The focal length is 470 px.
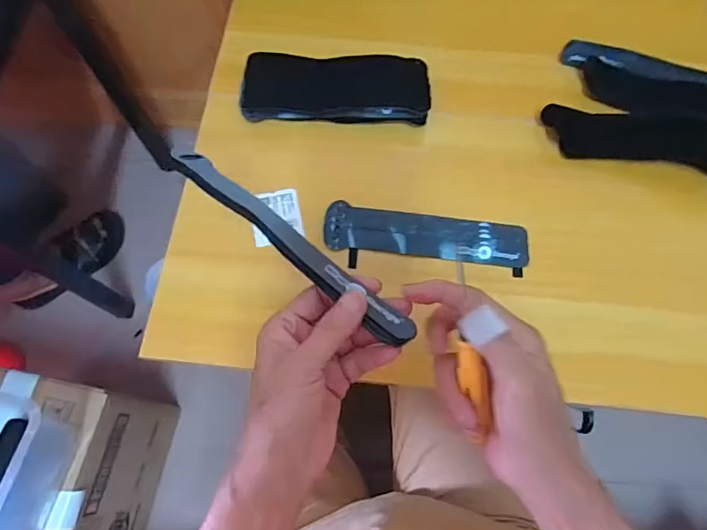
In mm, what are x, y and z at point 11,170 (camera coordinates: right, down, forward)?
(-498, -137, 689)

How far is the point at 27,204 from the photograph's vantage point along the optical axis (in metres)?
0.742

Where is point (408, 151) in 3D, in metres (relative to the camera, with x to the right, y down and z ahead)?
(0.064, -0.133, 0.551)

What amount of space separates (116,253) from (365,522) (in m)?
0.863

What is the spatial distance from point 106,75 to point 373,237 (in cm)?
65.2

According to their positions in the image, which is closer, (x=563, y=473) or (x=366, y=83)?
(x=563, y=473)

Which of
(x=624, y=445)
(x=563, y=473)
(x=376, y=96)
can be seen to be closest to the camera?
(x=563, y=473)

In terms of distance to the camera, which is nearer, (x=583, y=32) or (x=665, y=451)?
(x=583, y=32)

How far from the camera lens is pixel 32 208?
0.760 m

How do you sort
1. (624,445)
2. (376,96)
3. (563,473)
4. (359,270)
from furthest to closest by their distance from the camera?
(624,445) > (376,96) > (359,270) > (563,473)

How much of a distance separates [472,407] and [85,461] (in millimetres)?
555

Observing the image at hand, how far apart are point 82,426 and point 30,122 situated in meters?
0.455

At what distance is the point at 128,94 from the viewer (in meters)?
0.883

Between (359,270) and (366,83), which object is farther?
(366,83)

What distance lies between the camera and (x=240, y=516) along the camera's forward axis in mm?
248

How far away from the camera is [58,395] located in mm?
626

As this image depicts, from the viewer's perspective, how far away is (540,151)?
0.518 metres

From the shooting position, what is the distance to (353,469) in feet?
1.791

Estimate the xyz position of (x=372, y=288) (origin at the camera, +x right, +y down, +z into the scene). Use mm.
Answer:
(12, 15, 293)

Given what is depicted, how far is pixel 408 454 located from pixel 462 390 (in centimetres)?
27.5

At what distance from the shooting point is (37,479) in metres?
0.591

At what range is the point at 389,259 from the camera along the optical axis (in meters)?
0.467

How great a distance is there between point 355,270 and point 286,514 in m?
0.243
